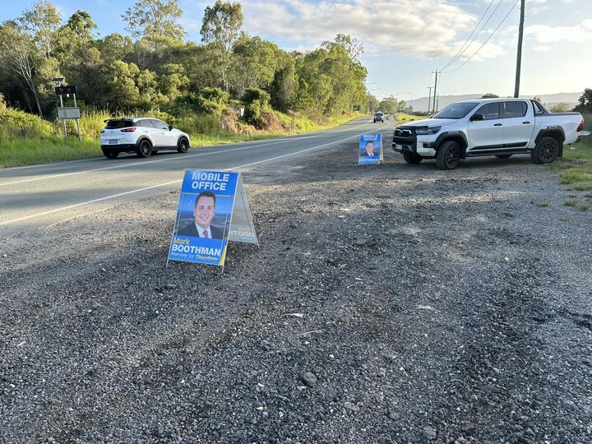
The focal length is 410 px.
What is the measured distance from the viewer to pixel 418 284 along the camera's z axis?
3986 mm

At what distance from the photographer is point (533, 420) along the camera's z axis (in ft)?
7.34

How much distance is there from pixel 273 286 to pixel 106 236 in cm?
288

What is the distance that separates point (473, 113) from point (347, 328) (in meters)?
10.1

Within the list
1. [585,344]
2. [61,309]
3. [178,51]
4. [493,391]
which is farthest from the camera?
[178,51]

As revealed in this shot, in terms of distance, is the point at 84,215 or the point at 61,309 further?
the point at 84,215

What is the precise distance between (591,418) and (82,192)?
915 cm

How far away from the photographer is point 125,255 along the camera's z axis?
478 cm

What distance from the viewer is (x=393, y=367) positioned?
2.71m

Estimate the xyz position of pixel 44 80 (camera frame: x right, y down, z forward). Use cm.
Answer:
(-2218, -1252, 3609)

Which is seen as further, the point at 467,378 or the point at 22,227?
the point at 22,227

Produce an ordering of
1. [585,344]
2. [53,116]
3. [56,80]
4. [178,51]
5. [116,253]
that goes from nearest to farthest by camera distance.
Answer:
[585,344], [116,253], [56,80], [53,116], [178,51]

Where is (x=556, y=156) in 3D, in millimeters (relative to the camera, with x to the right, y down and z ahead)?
(7838, -1969, 12312)

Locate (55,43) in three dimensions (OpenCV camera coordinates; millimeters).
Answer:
(-23017, -17037, 39125)

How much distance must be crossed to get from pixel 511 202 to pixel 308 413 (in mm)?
6662

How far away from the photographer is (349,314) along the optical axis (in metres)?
3.40

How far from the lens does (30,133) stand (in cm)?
1956

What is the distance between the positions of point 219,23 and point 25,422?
45765 mm

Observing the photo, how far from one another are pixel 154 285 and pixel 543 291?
3670 mm

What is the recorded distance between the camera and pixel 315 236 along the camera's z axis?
18.0 ft

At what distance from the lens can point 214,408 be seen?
234 centimetres

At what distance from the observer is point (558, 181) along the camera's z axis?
31.4ft

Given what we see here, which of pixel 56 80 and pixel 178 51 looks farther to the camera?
pixel 178 51
